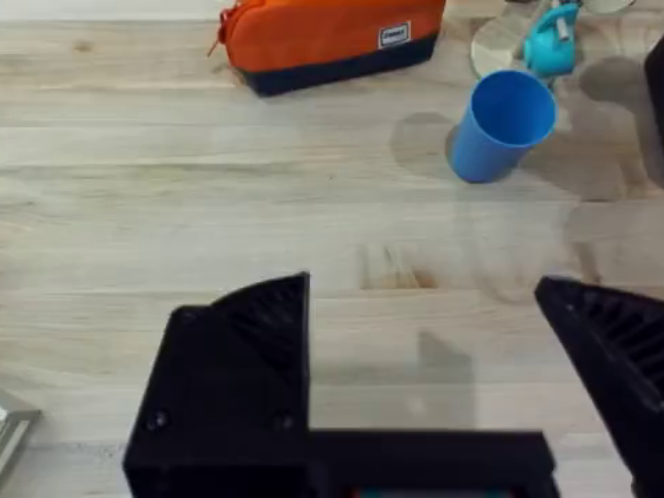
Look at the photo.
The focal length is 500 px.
Q1. What is the depth value of point x=536, y=339, in inches? A rough figure will do.
A1. 19 inches.

Q2. What is the depth value of the blue cup near x=502, y=125, in inches? A rough figure will do.
A2. 20 inches.

Q3. What is the depth value of point x=186, y=60, in inches? A rough figure will do.
A3. 22 inches.

